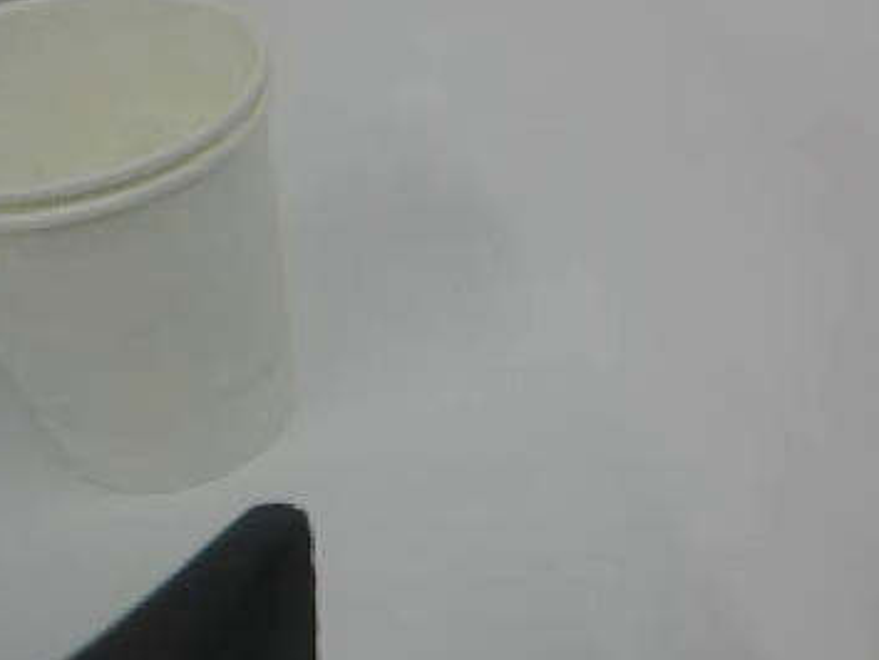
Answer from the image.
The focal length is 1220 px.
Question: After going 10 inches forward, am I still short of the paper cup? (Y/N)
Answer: N.

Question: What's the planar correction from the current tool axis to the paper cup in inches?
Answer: 4.5 inches left, 0.1 inches up.

